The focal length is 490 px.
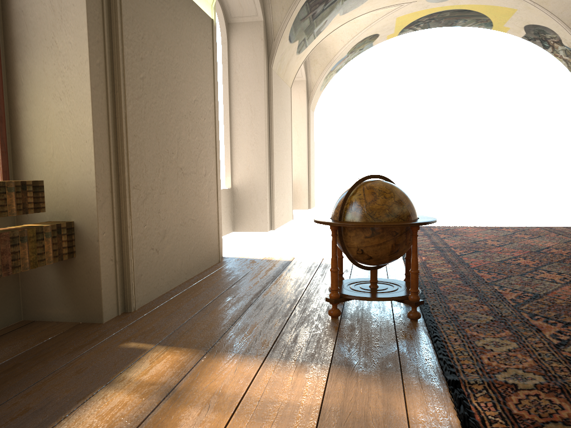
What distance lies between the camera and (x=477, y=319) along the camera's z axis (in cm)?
479

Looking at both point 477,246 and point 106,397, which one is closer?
point 106,397

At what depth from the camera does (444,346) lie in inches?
160

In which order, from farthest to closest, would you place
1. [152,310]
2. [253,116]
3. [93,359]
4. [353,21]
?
[353,21] > [253,116] > [152,310] > [93,359]

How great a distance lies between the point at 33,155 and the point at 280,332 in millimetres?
2995

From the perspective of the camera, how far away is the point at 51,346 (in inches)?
169

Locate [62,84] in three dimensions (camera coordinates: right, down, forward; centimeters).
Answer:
(-216, -134, 477)

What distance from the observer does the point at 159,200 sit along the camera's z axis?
6.03 meters

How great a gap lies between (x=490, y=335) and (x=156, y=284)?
12.2 ft

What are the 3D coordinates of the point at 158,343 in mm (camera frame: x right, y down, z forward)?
(-1117, 1050, 4335)

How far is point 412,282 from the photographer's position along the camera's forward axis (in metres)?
4.83

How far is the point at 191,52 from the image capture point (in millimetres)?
7096

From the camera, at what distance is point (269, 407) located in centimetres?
311

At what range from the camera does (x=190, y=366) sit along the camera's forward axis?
3783mm

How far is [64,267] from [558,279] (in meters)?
6.02

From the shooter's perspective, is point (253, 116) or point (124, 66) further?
point (253, 116)

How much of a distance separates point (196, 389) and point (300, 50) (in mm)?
13018

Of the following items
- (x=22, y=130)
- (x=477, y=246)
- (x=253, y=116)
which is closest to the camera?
(x=22, y=130)

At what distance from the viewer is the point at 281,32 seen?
40.4ft

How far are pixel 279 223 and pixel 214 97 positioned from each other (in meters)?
6.08

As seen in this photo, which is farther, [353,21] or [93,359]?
[353,21]

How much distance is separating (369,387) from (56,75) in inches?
159

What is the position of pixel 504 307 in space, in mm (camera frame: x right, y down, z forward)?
(2316, 881, 5218)
